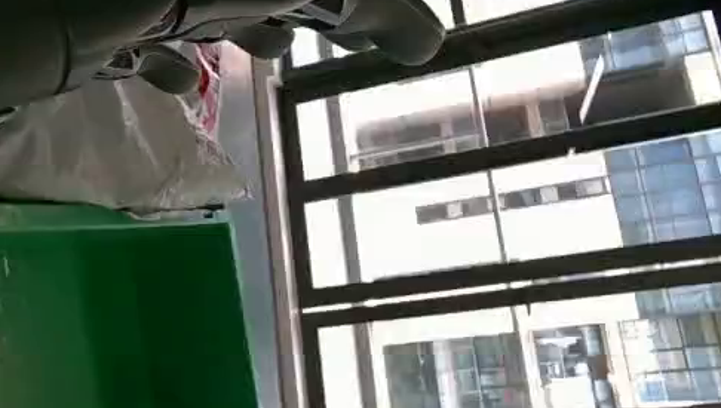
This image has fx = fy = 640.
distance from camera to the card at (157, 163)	no card in view
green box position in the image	(85, 376)
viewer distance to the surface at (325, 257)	3.64m
